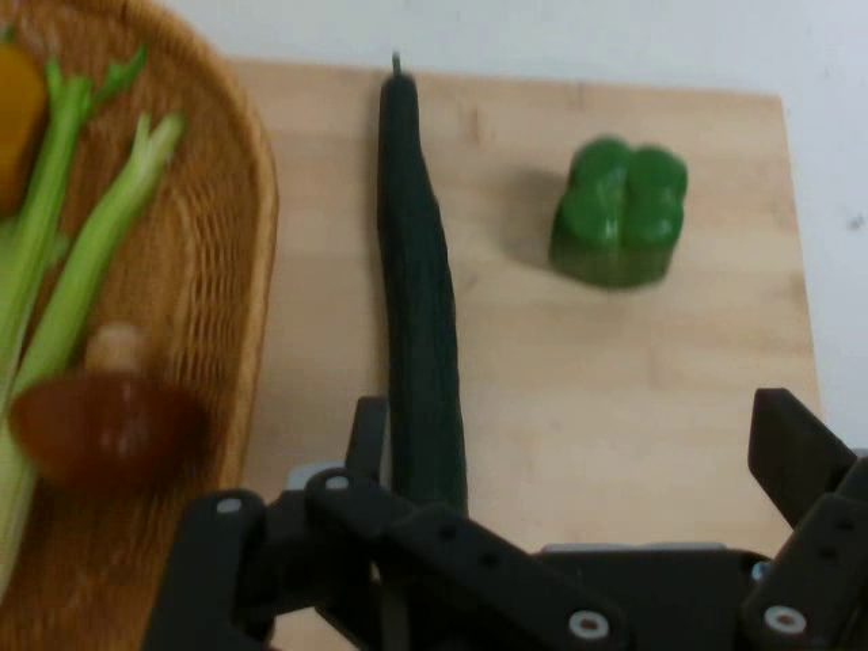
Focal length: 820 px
The basket seen at <191, 270> lies, in relation to the pepper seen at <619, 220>, on the left side of it in the image.
Which way the long dark cucumber moves to reach the basket seen at <191, 270>, left or right in the image: left.
Compared with the basket seen at <191, 270>, the wooden cutting board seen at <606, 400> sits to the right in the photo.
Along the image's vertical axis, the basket seen at <191, 270> is displaced from the wooden cutting board seen at <606, 400> in this direction: up.
Vertical direction of the pepper from the long dark cucumber in the frame: up
